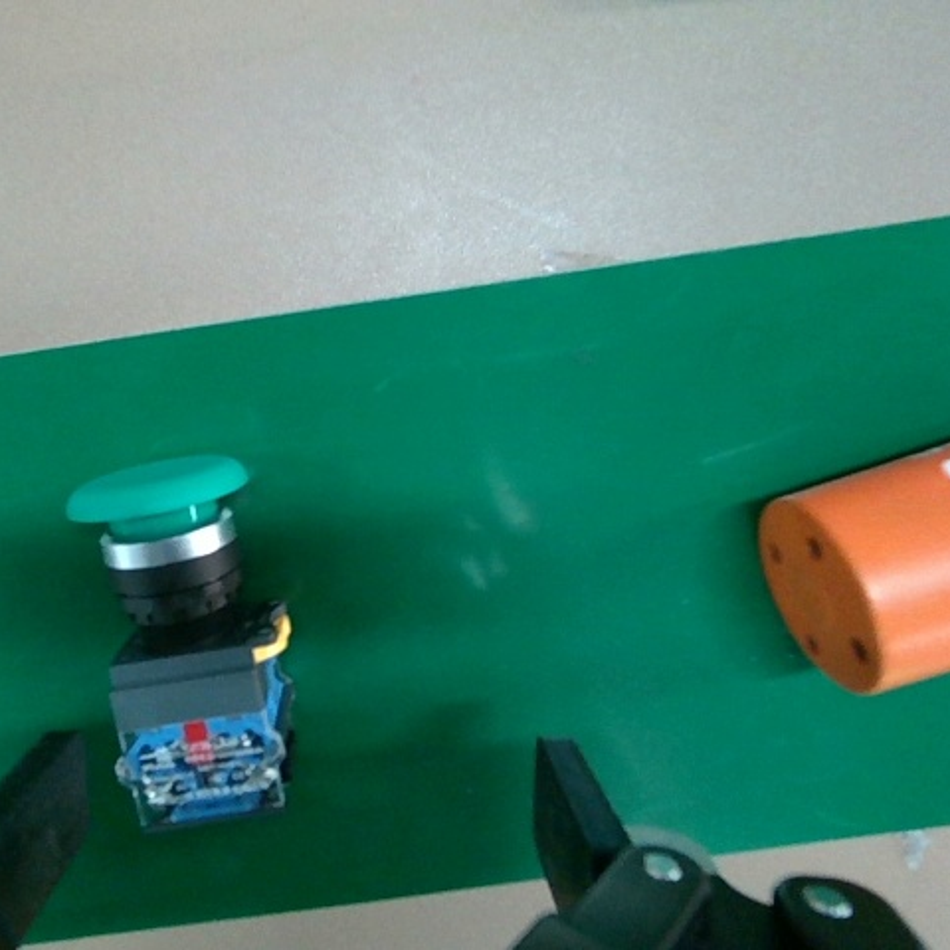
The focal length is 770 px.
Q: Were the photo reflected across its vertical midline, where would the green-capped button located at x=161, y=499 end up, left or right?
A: Right
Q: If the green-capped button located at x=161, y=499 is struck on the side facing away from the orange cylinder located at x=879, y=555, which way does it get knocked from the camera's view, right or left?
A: Right
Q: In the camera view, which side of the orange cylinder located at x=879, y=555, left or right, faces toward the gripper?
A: Left
